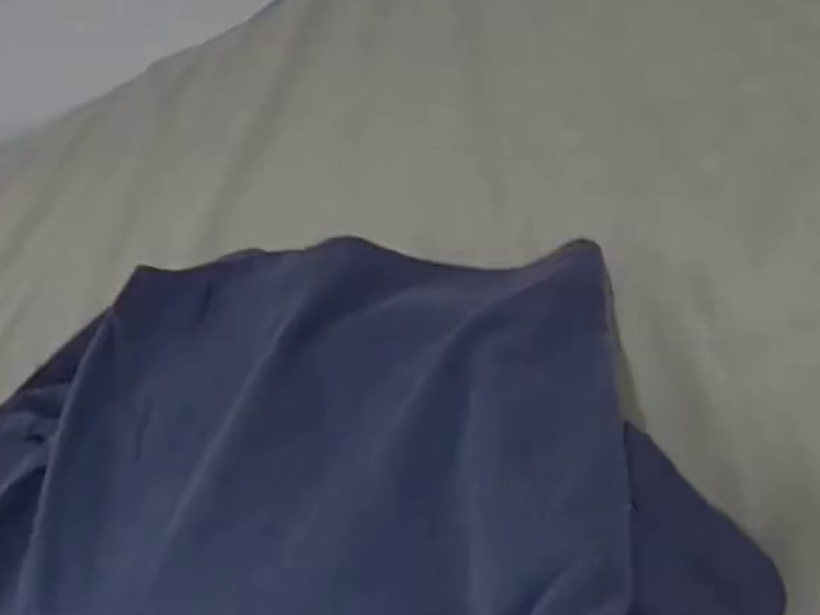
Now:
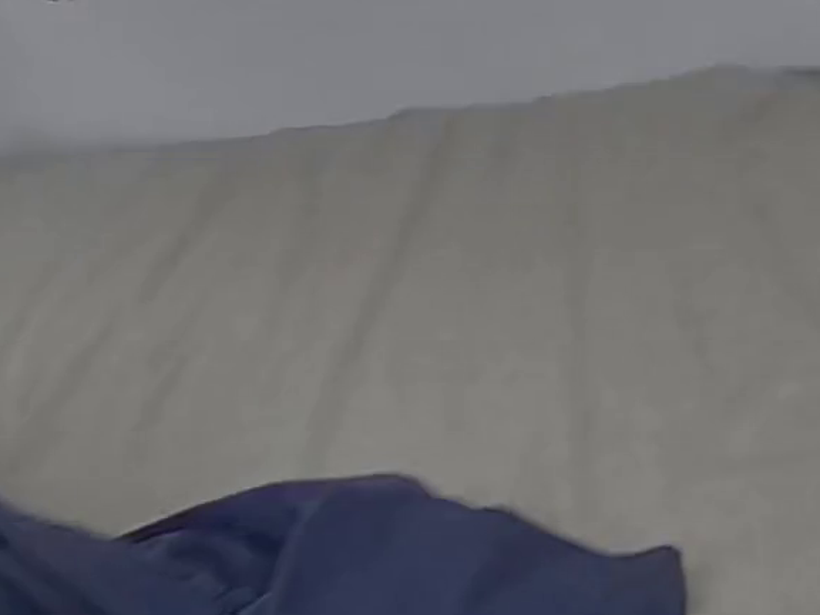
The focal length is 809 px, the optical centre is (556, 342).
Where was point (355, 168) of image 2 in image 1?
[220, 72]
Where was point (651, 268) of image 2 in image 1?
[586, 65]
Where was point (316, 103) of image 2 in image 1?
[188, 22]
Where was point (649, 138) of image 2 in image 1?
out of view
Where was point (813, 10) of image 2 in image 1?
out of view
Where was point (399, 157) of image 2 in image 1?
[269, 43]
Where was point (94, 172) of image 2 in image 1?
out of view
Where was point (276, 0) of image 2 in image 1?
out of view
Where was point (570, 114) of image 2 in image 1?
out of view
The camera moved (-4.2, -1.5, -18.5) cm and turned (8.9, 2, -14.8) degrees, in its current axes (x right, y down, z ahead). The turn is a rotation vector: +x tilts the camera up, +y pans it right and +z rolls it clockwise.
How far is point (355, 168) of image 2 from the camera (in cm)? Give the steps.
Same point in image 1: (220, 72)
Lens distortion: too large to triangulate
Depth ≈ 86.4 cm
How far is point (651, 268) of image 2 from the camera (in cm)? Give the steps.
Same point in image 1: (586, 65)
Lens distortion: too large to triangulate
Depth ≈ 58.9 cm
